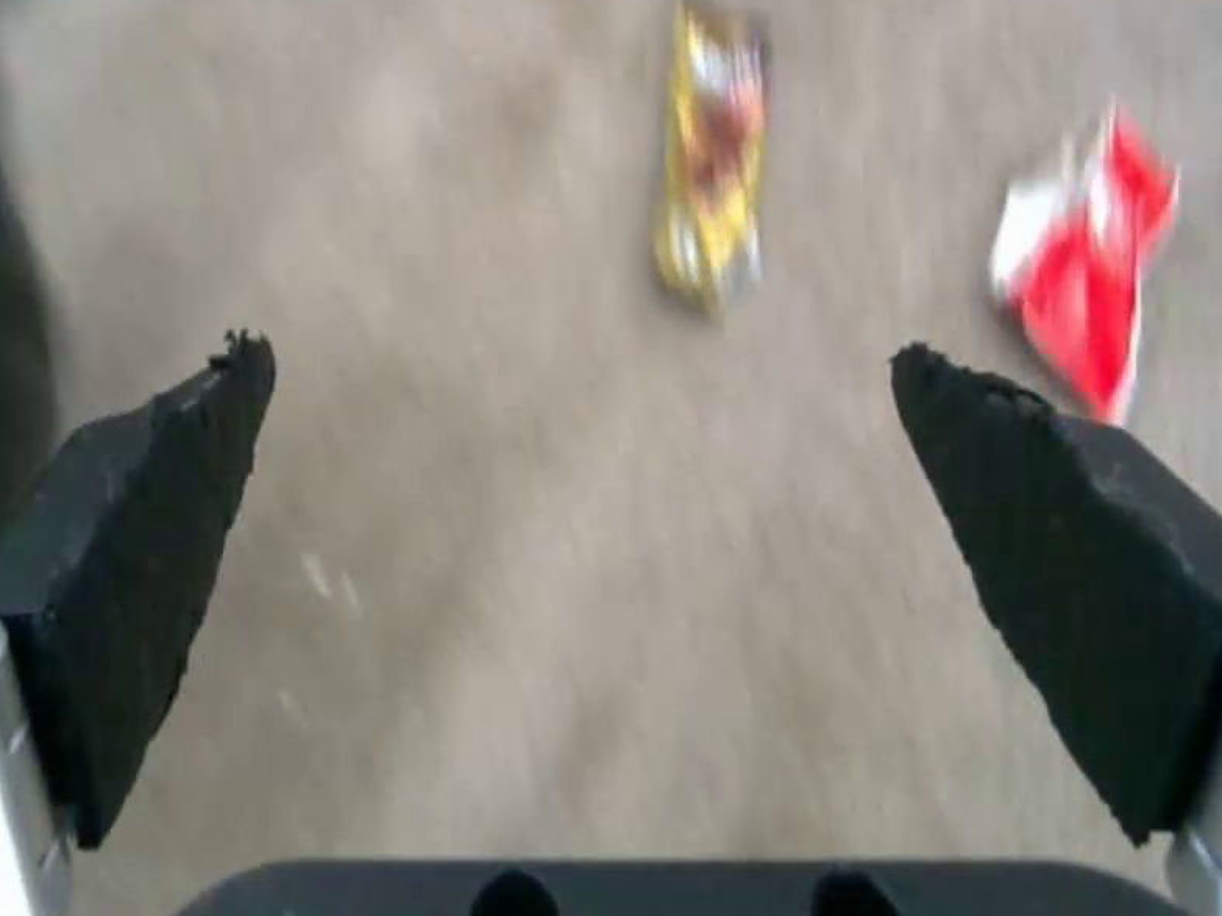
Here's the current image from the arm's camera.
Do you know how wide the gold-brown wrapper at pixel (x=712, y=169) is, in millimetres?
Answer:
Around 68 millimetres, I'd say.
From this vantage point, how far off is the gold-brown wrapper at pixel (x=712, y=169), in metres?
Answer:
0.506 metres or so.
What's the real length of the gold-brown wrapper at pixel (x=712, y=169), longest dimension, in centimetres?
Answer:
around 20.4 centimetres
